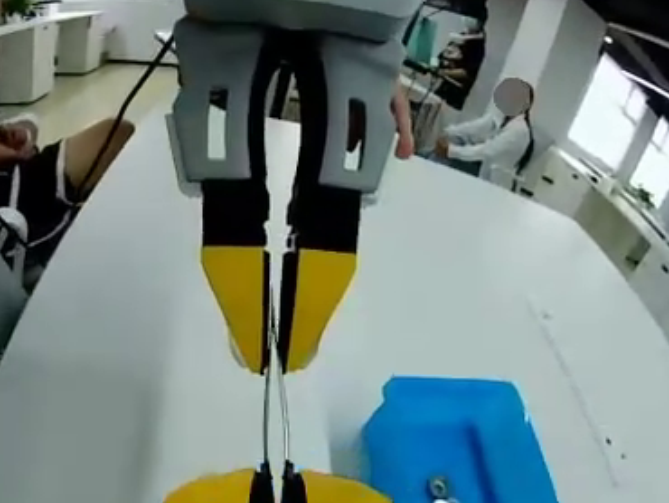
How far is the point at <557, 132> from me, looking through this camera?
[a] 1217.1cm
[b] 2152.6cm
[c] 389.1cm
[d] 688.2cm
c

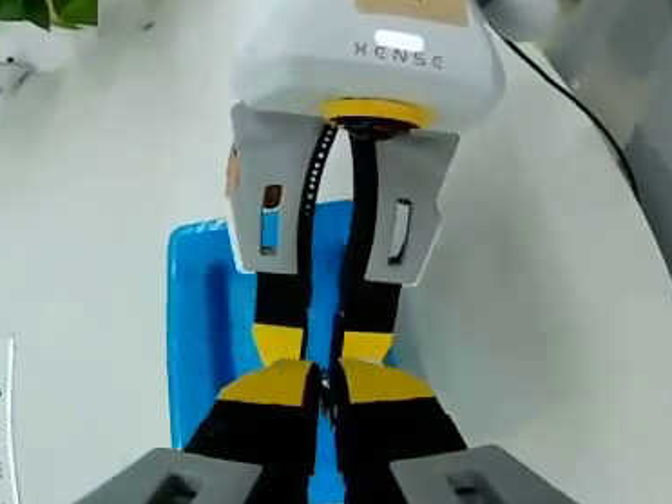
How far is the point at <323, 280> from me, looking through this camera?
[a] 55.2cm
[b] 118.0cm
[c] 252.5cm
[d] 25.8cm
d

